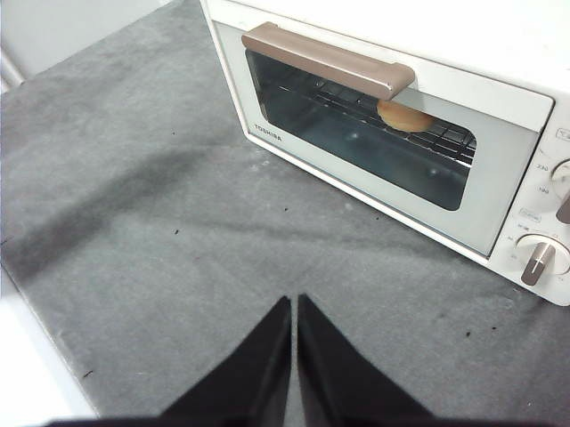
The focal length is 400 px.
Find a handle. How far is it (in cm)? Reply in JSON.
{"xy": [378, 79], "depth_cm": 25.1}
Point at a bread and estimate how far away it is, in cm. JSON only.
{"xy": [398, 116], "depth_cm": 32.9}
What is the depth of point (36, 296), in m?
0.422
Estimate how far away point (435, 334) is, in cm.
33.8
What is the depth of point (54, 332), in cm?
39.3
